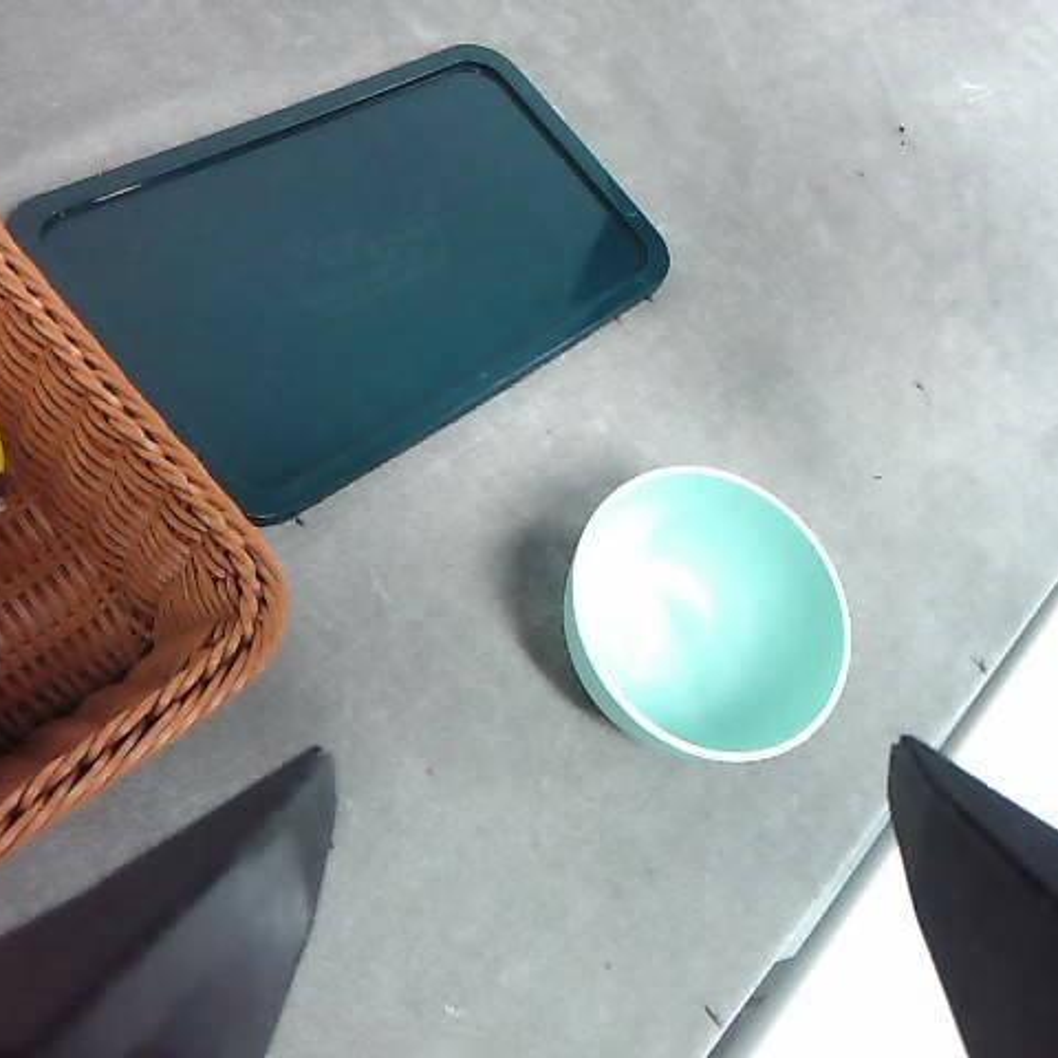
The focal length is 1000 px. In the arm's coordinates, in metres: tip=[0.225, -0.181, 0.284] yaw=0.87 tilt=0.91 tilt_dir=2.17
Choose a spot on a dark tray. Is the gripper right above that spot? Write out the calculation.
Dark tray: at (347, 265)
Spot straight below the gripper: (371, 974)
Offset right in the image: about -0.046 m
Offset up in the image: about 0.287 m
Image right, in the arm's axes = (cos(yaw), sin(yaw)) = (cos(0.87), sin(0.87)) = (0.645, 0.764)
Image up, in the arm's axes = (-sin(yaw), cos(yaw)) = (-0.764, 0.645)
Move = offset right * image right + offset up * image up = -0.046 * (0.645, 0.764) + 0.287 * (-0.764, 0.645) = (-0.249, 0.150) m
Target = tip + move = (0.225, -0.181) + (-0.249, 0.150) = (-0.024, -0.031) m
Distance to move = sqrt((-0.249)^2 + 0.150^2) = 0.291 m
Lined up (within 0.02 m)? 0.291 >= 0.02, so no
